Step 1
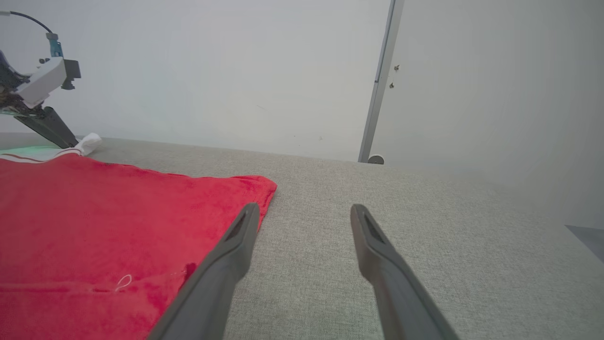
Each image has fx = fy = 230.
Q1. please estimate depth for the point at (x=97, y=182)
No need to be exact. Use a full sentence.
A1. The point at (x=97, y=182) sits 270 mm from the camera.

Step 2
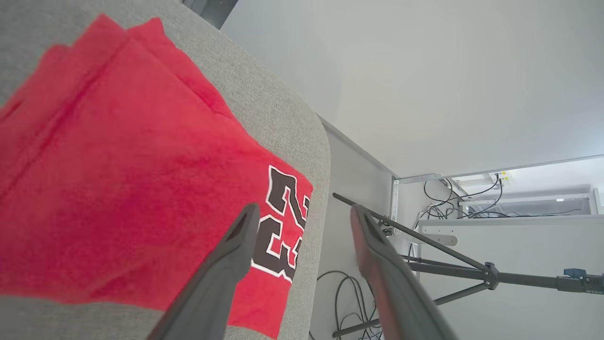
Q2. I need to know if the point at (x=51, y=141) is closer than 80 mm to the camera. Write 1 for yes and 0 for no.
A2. 0

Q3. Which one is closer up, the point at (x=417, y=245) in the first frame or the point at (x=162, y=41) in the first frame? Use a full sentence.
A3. Between the point at (x=417, y=245) in the first frame and the point at (x=162, y=41) in the first frame, the one more in the foreground is the point at (x=417, y=245) in the first frame.

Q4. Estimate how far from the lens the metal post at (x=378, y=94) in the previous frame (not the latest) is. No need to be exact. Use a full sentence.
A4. From where the picture was taken, the metal post at (x=378, y=94) in the previous frame (not the latest) is about 524 mm away.

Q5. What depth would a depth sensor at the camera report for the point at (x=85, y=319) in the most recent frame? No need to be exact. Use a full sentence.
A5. The camera sees the point at (x=85, y=319) in the most recent frame at a depth of 136 mm.

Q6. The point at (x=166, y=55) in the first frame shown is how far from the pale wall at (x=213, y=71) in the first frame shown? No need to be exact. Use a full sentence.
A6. The distance separating the pale wall at (x=213, y=71) in the first frame shown and the point at (x=166, y=55) in the first frame shown is roughly 104 mm.

